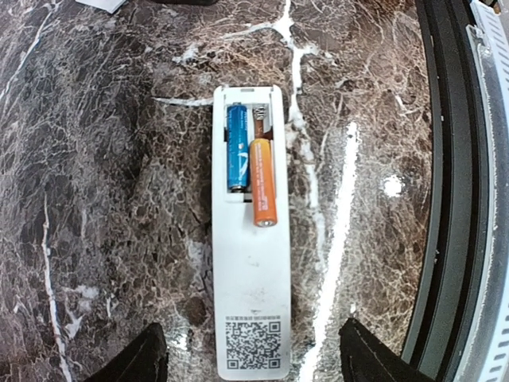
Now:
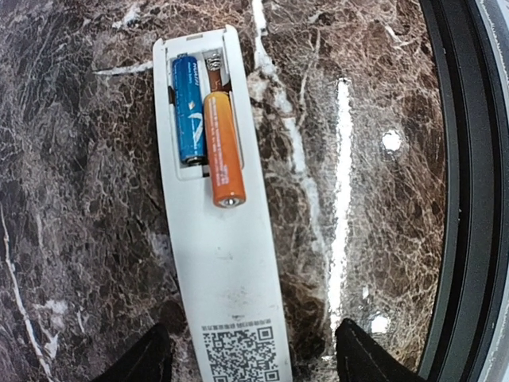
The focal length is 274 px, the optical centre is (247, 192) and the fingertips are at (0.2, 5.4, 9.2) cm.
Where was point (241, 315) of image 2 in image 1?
[258, 310]
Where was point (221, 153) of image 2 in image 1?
[263, 187]
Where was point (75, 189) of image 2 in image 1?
[126, 193]
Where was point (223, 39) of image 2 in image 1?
[270, 96]
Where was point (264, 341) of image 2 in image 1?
[273, 333]
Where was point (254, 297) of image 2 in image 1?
[271, 297]
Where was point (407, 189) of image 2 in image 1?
[395, 230]
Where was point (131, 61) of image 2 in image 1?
[187, 95]
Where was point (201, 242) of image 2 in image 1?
[236, 250]
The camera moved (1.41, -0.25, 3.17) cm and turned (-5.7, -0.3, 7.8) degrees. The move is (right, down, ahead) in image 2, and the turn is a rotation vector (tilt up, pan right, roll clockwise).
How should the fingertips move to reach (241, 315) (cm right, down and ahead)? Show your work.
Same point in image 1: (258, 310)
Lens distortion: small
With the camera's turn undone = (258, 310) rotated by (5.7, 0.3, -7.8) degrees = (273, 276)
Shift in y = 276 − 315 = -39 px
Pixels from centre = 276 − 192 = 84 px
Depth = (focal length × move down − pixels from centre × move ahead) ÷ shift = (274 × (-0.25) − 84 × 3.17) ÷ (-39) = (-68.5 − 266.28) ÷ (-39) = -334.78 ÷ (-39) = 8.6 cm
Right of the camera ≈ -0.2 cm
Down from the camera ≈ 4.2 cm
Offset = (right, down, depth) − fingertips = (-0.2, 4.2, 8.6) − (0.2, 5.4, 9.2) = (-0.4, -1.2, -0.6) cm
Between the fingers? maybe
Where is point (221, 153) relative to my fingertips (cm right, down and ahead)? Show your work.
Same point in image 1: (263, 187)
Lens distortion: small
With the camera's turn undone = (263, 187) rotated by (5.7, 0.3, -7.8) degrees = (262, 157)
Shift in x = 262 − 221 = 41 px
Pixels from centre = 262 − 247 = 15 px
Depth = (focal length × move right − pixels from centre × move ahead) ÷ shift = (274 × 1.41 − 15 × 3.17) ÷ 41 = (386.34 − 47.55) ÷ 41 = 338.79 ÷ 41 = 8.3 cm
Right of the camera = (x − centre x) × depth ÷ focal length = (221 − 247) × 8.3 ÷ 274 = -0.8 cm
Down from the camera = (y − centre y) × depth ÷ focal length = (153 − 192) × 8.3 ÷ 274 = -1.2 cm
Offset = (right, down, depth) − fingertips = (-0.8, -1.2, 8.3) − (0.2, 5.4, 9.2) = (-1.0, -6.6, -0.9) cm
Between the fingers? no
